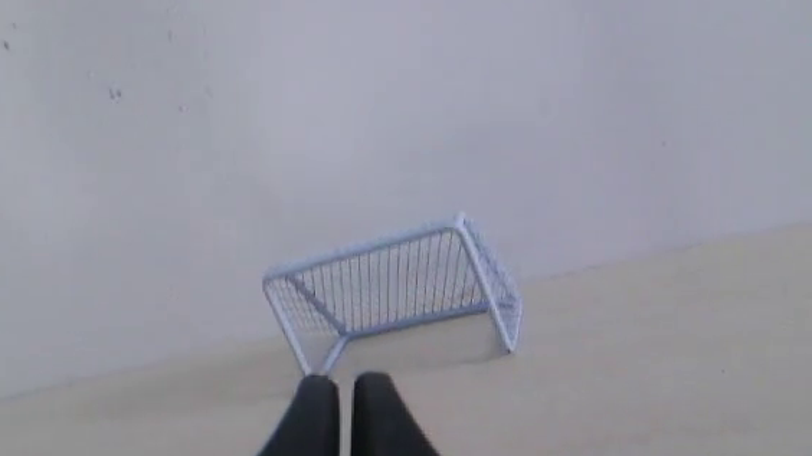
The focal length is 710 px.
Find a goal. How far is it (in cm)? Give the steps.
Pixel: (432, 272)
Edge pixels: (287, 340), (508, 275)
Apparent span = sqrt((508 - 287)^2 + (340 - 275)^2) = 230 px
Real span ≈ 22.0 cm
Depth = focal length * real span / apparent span = 710 * 22.0 / 230 = 67.9 cm
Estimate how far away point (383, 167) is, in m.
0.720
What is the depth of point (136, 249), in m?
0.876
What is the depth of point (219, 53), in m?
0.724
